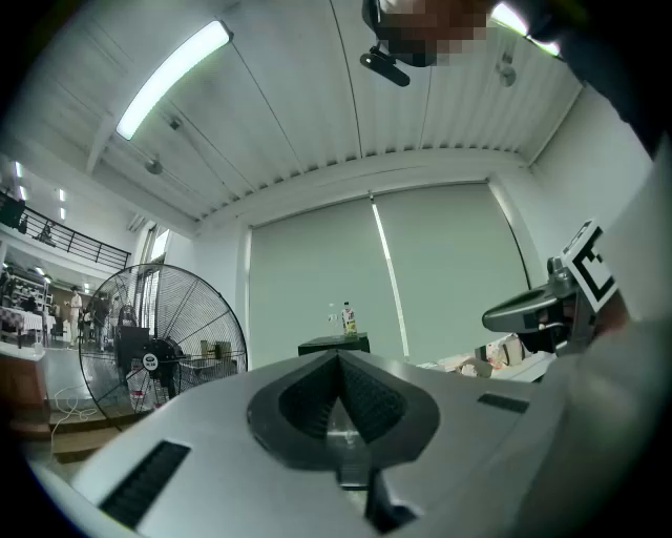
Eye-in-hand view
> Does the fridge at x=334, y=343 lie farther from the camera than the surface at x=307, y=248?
nope
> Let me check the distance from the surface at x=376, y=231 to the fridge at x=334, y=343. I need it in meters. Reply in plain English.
Approximately 1.32 m.
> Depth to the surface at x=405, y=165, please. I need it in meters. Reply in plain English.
Roughly 1.60 m from the viewpoint.
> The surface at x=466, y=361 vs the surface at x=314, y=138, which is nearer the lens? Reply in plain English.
The surface at x=466, y=361 is closer to the camera.
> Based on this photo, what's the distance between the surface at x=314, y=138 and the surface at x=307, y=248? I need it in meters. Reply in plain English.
Estimated: 1.25 m.
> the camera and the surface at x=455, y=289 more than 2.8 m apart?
nope
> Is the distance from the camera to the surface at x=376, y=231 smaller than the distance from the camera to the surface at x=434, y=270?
nope
